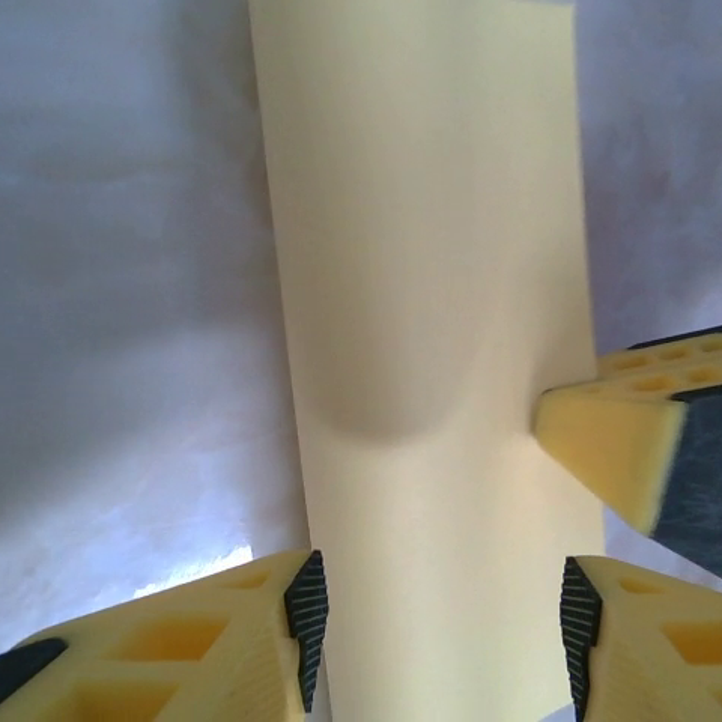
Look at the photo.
From where the picture was taken, the paper at column 420, row 226 is about 5.4 inches away.
The side-to-side move that centers the gripper on the paper at column 420, row 226 is 0.2 inches to the left.
To face the paper at column 420, row 226 head-on, the arm should shift in its camera frame up.
